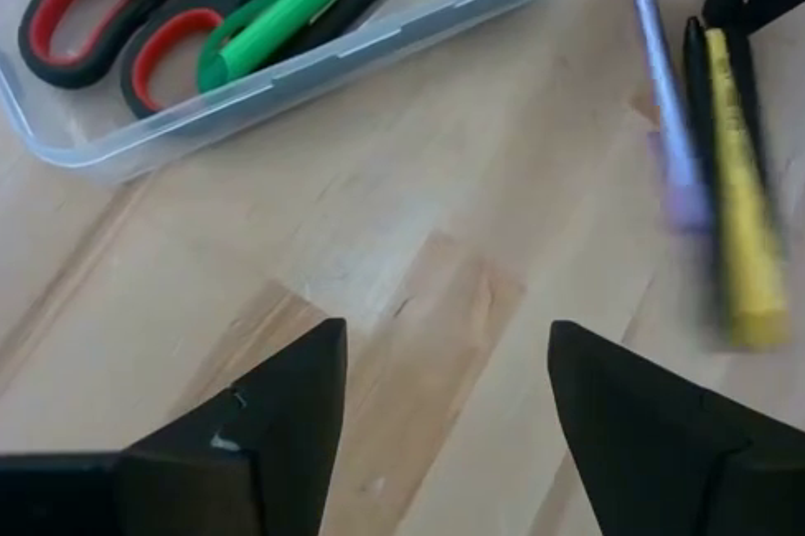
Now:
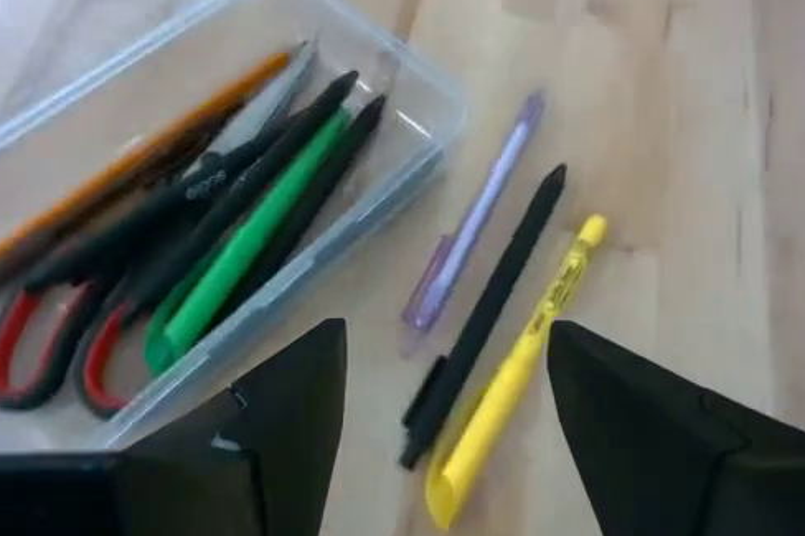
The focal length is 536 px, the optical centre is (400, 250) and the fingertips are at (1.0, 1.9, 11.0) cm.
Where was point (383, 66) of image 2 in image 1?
out of view
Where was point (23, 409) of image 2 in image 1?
[63, 87]
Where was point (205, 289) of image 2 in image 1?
[269, 21]
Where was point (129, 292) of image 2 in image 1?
[192, 0]
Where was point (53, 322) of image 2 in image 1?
[105, 7]
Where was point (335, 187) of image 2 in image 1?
out of view
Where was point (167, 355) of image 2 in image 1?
[219, 75]
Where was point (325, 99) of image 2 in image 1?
out of view
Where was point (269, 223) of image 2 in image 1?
out of view
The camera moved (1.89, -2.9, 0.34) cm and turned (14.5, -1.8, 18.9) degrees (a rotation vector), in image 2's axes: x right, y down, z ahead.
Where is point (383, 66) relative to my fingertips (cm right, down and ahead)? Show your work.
Same point in image 1: out of view, so can't triangulate
Depth by eye ≈ 28.2 cm
Right of the camera = (x − centre x) × depth / focal length = (383 − 400) × 28.2 / 536 = -0.9 cm
Down from the camera = (y − centre y) × depth / focal length = (66 − 250) × 28.2 / 536 = -9.7 cm
Offset = (right, down, depth) − fingertips = (-0.9, -9.7, 28.2) − (1.0, 1.9, 11.0) = (-1.9, -11.6, 17.2) cm
If I closed now, would that point be between the fingertips? no
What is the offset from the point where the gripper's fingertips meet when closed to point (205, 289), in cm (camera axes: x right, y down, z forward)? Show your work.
Same point in image 1: (269, 21)
Lens distortion: small
With the camera's turn undone = (269, 21) rotated by (-14.5, 1.8, -18.9) degrees = (253, 215)
Parallax in y = 215 − 289 = -74 px
Pixels from centre = 215 − 250 = -35 px
Depth = (focal length × move down − pixels from centre × move ahead) / parallax = (536 × (-2.9) − (-35) × 0.34) / (-74) = (-1554.4 − (-11.9)) / (-74) = -1542.5 / (-74) = 20.8 cm
Right of the camera = (x − centre x) × depth / focal length = (205 − 400) × 20.8 / 536 = -7.6 cm
Down from the camera = (y − centre y) × depth / focal length = (289 − 250) × 20.8 / 536 = 1.5 cm
Offset = (right, down, depth) − fingertips = (-7.6, 1.5, 20.8) − (1.0, 1.9, 11.0) = (-8.6, -0.4, 9.8) cm
If I closed now, would that point be between the fingertips? no
